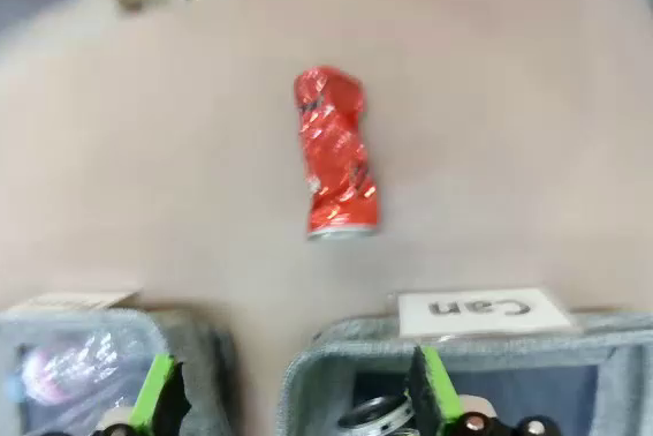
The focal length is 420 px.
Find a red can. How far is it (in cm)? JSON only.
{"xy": [336, 155], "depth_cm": 28.2}
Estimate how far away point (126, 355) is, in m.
0.337
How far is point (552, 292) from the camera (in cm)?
27.2
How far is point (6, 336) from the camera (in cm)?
36.4
